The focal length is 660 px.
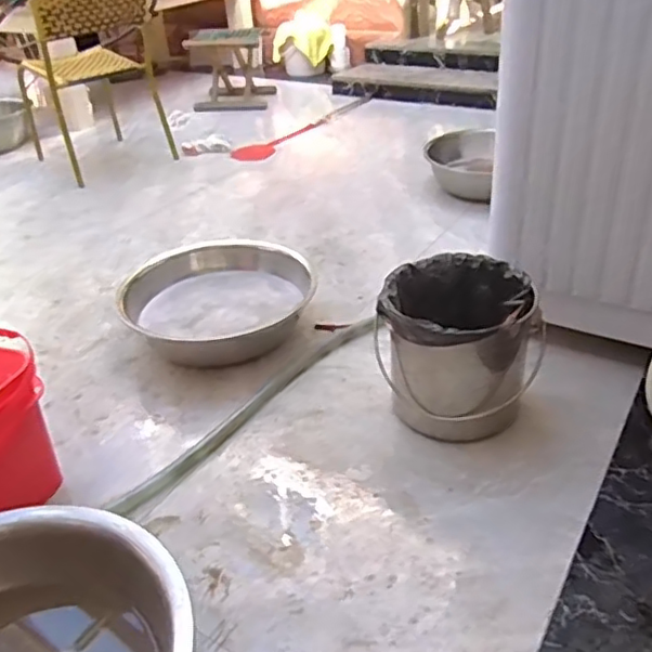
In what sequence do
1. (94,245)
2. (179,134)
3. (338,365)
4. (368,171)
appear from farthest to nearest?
1. (179,134)
2. (368,171)
3. (94,245)
4. (338,365)

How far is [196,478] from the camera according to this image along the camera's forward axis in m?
1.021

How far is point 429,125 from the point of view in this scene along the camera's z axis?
270.1cm

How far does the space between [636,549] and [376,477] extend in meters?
0.366

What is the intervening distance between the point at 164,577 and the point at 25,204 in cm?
162.5

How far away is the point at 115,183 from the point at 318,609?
1.745 m

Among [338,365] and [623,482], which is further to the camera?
[338,365]

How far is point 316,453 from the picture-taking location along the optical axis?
1.079 m

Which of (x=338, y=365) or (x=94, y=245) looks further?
(x=94, y=245)

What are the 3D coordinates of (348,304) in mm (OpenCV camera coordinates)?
(48, -46, 1430)

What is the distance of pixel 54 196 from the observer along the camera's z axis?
6.598 feet

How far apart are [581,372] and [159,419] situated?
29.46 inches

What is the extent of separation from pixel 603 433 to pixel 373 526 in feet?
1.276

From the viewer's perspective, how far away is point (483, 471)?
100.6 cm

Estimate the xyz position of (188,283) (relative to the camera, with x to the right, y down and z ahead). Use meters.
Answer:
(-0.295, -0.092, 1.427)

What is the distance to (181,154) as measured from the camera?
2352 millimetres

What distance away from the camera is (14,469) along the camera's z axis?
35.98 inches

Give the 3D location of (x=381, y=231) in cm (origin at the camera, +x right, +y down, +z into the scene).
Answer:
(14.2, -24.1, 168.6)

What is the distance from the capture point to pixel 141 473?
1.067 meters

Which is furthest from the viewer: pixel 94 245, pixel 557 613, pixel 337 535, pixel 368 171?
pixel 368 171

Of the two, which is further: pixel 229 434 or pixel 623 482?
pixel 229 434

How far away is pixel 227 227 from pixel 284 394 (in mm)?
721

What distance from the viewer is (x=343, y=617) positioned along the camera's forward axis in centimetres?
81.6
